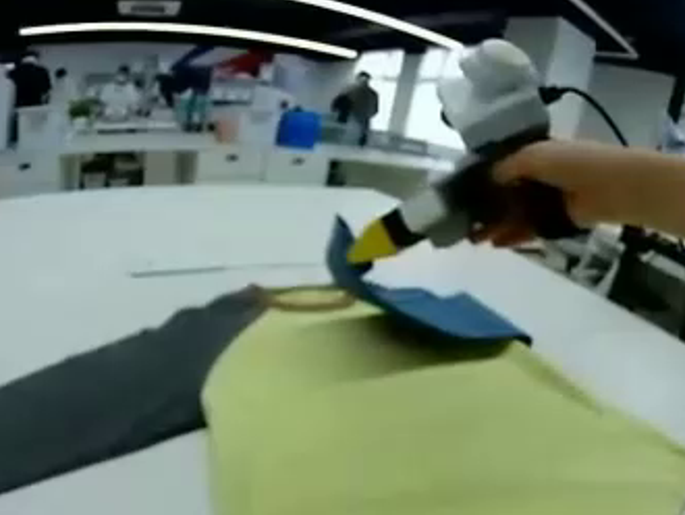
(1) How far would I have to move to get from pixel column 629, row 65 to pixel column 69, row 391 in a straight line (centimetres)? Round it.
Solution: 516 cm.
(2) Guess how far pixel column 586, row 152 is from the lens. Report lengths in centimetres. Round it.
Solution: 25 cm.
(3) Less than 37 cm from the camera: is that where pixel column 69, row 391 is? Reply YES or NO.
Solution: YES.
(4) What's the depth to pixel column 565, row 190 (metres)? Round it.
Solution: 0.26 m.
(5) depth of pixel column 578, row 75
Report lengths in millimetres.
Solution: 3744 mm.
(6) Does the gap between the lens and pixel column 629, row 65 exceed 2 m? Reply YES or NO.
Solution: YES.
